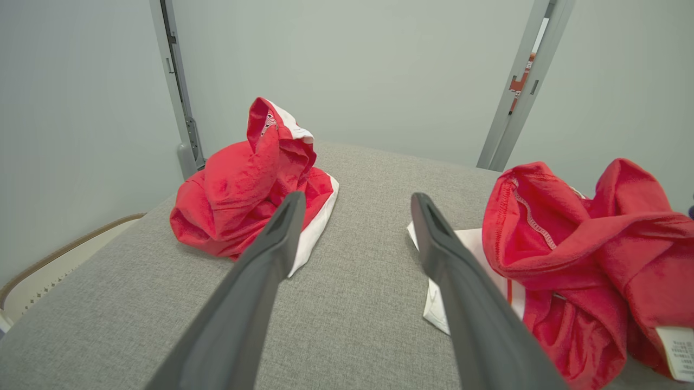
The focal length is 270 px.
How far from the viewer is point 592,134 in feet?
2.133

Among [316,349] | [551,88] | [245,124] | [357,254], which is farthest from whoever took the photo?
[245,124]

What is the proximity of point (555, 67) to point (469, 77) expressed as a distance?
0.192m

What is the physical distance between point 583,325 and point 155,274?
0.355 meters

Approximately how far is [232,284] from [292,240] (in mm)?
24

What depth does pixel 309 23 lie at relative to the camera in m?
0.690

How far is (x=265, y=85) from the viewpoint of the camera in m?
0.804

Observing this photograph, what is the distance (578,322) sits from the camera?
18.9 cm

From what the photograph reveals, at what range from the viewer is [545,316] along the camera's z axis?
0.669 feet

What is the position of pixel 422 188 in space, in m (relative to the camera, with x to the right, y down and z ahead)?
(0.111, 0.002, 0.379)

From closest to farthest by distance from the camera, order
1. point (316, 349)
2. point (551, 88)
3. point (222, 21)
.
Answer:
point (316, 349)
point (551, 88)
point (222, 21)

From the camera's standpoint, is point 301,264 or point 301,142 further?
point 301,142

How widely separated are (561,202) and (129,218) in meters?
0.792

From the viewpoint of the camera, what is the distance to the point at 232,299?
0.063 metres

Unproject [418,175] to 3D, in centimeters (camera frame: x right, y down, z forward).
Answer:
(11.5, -1.8, 41.8)

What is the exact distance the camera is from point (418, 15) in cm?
62.5

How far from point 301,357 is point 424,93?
684 millimetres

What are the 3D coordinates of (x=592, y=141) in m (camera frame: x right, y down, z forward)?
(0.640, -0.118, 0.656)

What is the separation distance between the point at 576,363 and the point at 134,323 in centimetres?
33.1

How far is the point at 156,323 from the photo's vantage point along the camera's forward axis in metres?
0.202

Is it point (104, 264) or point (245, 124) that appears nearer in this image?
point (104, 264)

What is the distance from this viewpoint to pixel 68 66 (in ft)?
1.428

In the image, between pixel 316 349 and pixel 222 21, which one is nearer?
pixel 316 349
